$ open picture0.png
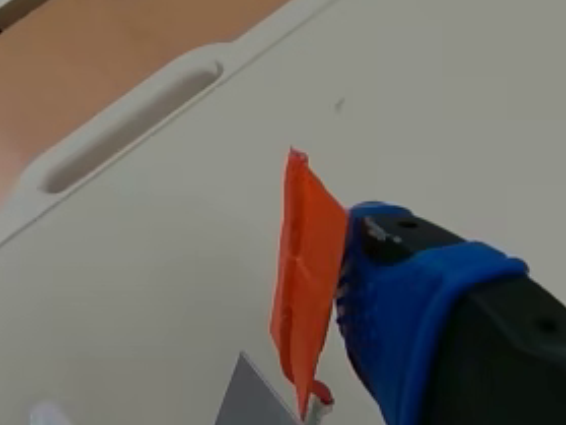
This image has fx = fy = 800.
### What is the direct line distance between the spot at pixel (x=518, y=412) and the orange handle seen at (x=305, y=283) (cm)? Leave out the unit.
3.8

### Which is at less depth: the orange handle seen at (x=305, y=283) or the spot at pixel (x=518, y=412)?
spot at pixel (x=518, y=412)

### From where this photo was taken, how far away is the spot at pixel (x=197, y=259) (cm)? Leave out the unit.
31.4

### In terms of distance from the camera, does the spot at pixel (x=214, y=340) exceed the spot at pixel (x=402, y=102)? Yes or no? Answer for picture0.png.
No.

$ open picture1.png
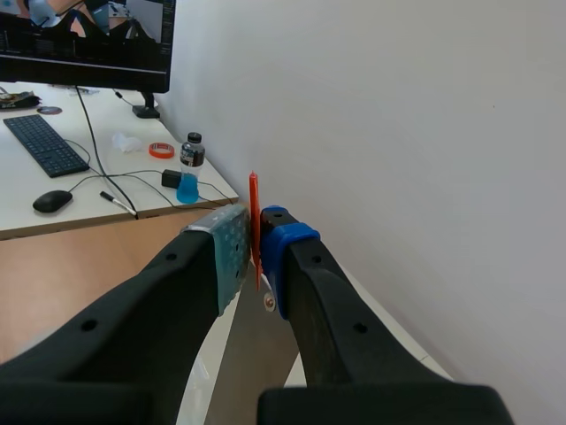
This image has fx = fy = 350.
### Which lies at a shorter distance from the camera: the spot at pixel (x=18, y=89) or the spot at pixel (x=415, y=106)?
spot at pixel (x=415, y=106)

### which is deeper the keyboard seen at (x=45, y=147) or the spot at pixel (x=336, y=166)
keyboard seen at (x=45, y=147)

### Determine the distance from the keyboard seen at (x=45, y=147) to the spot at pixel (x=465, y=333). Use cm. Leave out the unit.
129.0

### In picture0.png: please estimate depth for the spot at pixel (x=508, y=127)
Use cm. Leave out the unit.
32.2

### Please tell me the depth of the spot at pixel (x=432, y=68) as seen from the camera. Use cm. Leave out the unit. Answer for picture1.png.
63.0

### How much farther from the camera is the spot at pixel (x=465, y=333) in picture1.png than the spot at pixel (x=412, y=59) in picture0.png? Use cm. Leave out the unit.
30.3

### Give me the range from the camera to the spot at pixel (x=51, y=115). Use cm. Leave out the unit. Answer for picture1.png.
131.0

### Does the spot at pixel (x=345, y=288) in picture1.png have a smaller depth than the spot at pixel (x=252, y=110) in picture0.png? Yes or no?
Yes.

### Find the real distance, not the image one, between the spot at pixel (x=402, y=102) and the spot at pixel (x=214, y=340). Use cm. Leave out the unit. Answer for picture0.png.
12.9

